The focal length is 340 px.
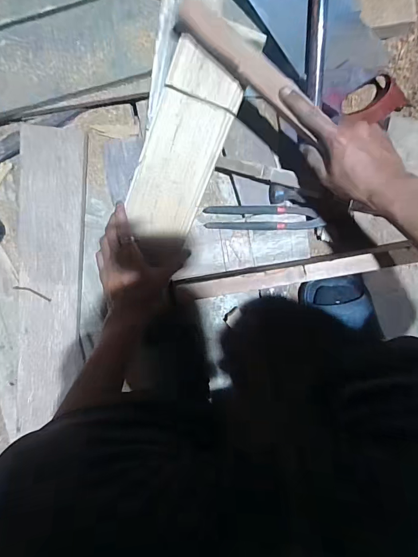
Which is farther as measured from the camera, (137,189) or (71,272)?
(71,272)

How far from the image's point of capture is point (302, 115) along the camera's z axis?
432 mm

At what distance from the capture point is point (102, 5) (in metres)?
0.513

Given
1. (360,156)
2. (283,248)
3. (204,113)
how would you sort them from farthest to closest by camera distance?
(283,248) → (204,113) → (360,156)

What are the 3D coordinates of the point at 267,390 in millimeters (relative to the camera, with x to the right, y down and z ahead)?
(120, 231, 699)

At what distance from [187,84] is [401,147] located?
337 millimetres

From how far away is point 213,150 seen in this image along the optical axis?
1.603 ft

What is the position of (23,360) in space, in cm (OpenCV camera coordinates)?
(-34.6, 15.3, 63.4)

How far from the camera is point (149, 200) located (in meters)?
0.507

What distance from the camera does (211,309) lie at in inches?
24.34

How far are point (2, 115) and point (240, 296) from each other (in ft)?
1.608

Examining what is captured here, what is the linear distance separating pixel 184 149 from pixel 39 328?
1.337 ft

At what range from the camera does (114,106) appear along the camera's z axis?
588 mm

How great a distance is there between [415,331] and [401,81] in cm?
41.5

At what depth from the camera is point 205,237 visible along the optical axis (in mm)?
583

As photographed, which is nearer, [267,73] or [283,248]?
[267,73]

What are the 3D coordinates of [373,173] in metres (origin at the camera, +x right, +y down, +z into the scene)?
(0.194, -0.124, 0.407)

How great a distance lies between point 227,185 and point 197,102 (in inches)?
6.08

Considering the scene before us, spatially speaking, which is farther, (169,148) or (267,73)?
(169,148)

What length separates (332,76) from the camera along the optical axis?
50.5 cm

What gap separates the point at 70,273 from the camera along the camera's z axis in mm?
603

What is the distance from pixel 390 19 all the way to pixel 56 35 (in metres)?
0.496

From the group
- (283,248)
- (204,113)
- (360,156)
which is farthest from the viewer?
(283,248)
